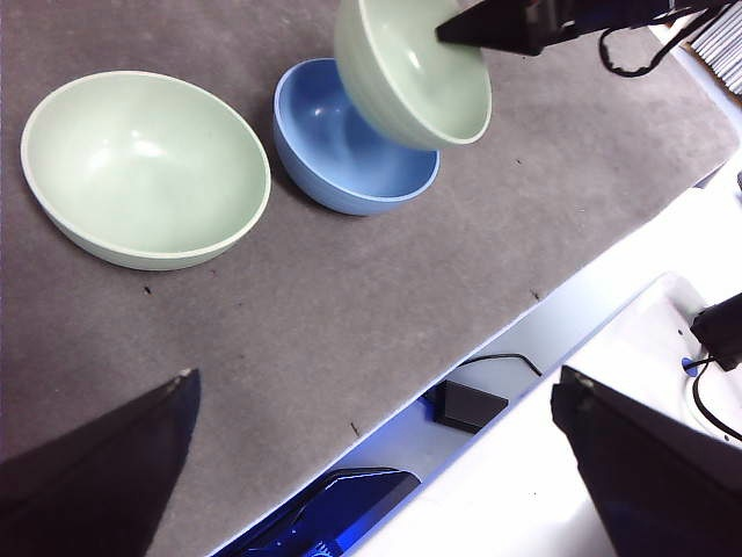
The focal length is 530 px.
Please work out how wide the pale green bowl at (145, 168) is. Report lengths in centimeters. 13.7 cm.
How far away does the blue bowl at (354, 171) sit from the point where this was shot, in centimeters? 45.1 cm.
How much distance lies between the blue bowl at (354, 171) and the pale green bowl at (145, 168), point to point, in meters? 0.165 m.
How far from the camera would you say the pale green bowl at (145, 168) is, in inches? 14.3 in.
